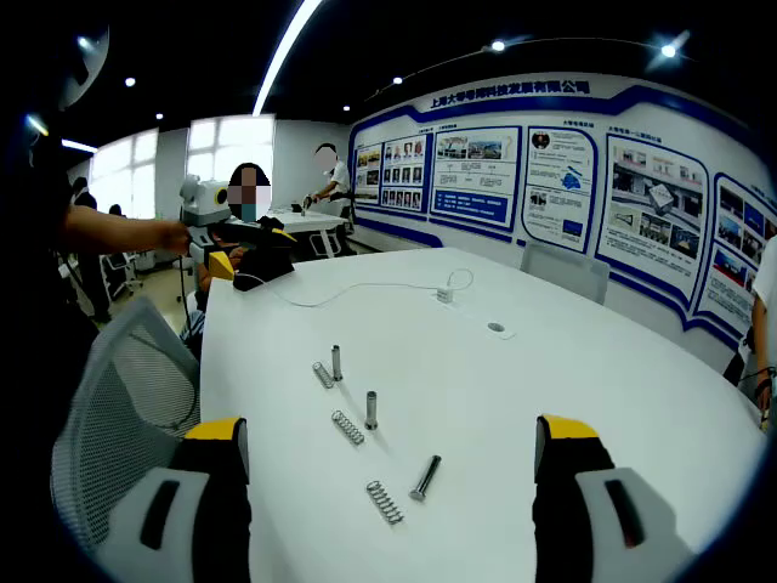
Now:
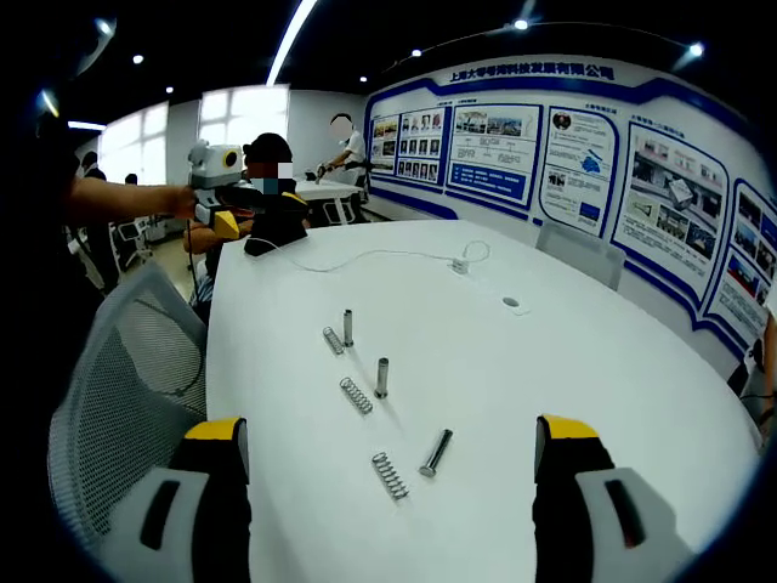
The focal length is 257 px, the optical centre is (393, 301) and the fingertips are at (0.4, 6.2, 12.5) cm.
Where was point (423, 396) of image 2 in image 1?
[411, 425]
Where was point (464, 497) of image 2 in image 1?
[456, 517]
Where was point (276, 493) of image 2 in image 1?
[275, 521]
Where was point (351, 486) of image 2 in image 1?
[347, 513]
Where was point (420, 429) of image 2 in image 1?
[410, 456]
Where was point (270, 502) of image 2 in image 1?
[270, 529]
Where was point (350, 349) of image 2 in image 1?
[339, 383]
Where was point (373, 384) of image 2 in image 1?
[363, 416]
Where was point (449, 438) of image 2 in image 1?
[438, 464]
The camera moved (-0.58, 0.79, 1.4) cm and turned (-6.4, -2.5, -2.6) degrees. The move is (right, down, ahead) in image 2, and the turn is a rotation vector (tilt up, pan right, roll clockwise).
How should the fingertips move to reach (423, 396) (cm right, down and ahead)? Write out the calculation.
In image 1: (411, 425)
Lens distortion: small
Corrected for the turn = (411, 425) rotated by (6.4, 2.5, 2.6) degrees = (416, 393)
Shift in x = 416 − 423 = -7 px, too small to triangulate
Estimated depth ≈ 30.1 cm
Right of the camera ≈ 3.7 cm
Down from the camera ≈ 11.8 cm
From the fingertips = (right, down, depth) − fingertips = (3.7, 11.8, 30.1) − (0.4, 6.2, 12.5) = (3.3, 5.6, 17.6) cm
Would closing now pinch that exact spot? no
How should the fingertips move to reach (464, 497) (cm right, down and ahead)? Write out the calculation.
In image 1: (456, 517)
Lens distortion: too large to triangulate
Estimated depth ≈ 18.7 cm
Right of the camera ≈ 6.9 cm
Down from the camera ≈ 18.9 cm
From the fingertips = (right, down, depth) − fingertips = (6.9, 18.9, 18.7) − (0.4, 6.2, 12.5) = (6.5, 12.7, 6.2) cm
Would closing now pinch that exact spot? no
